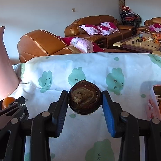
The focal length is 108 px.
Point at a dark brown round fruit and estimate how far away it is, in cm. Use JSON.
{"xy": [84, 99], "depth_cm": 10.4}
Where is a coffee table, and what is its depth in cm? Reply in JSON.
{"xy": [140, 45], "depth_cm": 145.0}
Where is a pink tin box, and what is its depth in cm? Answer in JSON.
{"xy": [151, 103], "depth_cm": 15.3}
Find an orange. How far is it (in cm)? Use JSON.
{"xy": [8, 101], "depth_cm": 16.0}
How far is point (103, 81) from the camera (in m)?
0.246
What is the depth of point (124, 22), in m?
3.612
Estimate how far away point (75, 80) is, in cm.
26.2
